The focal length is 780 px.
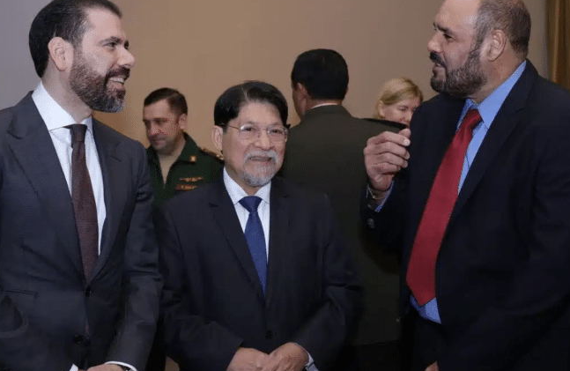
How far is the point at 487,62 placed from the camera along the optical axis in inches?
82.5

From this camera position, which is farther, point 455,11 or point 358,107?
point 358,107

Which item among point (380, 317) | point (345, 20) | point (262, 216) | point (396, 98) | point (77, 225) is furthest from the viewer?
point (345, 20)

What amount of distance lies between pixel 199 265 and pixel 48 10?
34.5 inches

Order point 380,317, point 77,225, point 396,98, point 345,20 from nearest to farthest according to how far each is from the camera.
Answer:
point 77,225, point 380,317, point 396,98, point 345,20

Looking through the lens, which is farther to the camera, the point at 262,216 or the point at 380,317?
the point at 380,317

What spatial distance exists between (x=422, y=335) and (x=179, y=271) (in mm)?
759

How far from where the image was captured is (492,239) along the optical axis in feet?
6.57

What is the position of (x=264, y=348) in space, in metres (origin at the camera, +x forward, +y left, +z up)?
(2.37, 0.06, -0.50)

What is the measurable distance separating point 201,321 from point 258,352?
0.64 feet

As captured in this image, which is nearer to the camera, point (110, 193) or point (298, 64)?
point (110, 193)

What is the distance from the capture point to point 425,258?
213 cm

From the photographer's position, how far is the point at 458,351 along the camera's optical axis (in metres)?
1.97

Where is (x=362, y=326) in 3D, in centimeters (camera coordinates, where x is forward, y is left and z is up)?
(321, -32, -58)

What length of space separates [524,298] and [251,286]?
822mm

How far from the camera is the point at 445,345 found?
6.94 feet

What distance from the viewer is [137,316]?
216 cm

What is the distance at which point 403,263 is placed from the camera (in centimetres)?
225

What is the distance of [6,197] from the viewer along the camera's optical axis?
1965 millimetres

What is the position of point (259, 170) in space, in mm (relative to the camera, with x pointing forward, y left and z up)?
(2475, 82, 48)

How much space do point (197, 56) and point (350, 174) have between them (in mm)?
2244

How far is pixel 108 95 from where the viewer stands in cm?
214

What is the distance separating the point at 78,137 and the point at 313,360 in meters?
0.97
